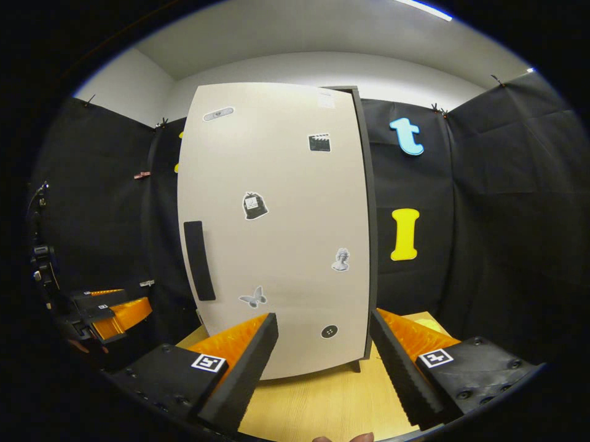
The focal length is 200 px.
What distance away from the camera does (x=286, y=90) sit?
29.9cm

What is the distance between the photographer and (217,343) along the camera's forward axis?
0.277 feet

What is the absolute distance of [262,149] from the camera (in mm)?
290

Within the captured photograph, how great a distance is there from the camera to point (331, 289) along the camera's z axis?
1.117 feet

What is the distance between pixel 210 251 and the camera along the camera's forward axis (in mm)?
269

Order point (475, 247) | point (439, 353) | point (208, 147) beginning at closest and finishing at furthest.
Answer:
point (439, 353) < point (208, 147) < point (475, 247)

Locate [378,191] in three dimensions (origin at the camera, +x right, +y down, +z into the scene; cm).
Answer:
(39.9, -16.6, 88.2)

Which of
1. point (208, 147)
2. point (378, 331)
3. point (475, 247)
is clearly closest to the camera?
point (378, 331)

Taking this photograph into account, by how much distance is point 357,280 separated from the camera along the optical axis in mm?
360

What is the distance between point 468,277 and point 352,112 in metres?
0.993

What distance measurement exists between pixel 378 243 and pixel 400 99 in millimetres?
1010

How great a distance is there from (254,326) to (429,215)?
1.039 meters

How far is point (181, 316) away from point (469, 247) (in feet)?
4.616

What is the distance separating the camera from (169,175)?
0.714m

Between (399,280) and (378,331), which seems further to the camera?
(399,280)

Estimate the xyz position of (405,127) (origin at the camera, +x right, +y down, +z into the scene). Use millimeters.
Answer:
(580, -590, 836)

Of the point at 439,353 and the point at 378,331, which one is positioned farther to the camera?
the point at 378,331

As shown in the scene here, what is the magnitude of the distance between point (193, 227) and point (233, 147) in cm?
14.6

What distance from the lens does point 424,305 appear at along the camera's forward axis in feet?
2.840

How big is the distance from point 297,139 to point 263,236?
192 millimetres

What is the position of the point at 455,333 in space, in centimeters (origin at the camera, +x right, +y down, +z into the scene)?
(84.9, 70.2, 62.3)

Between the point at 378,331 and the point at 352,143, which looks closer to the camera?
the point at 378,331

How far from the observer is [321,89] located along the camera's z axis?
0.328 meters
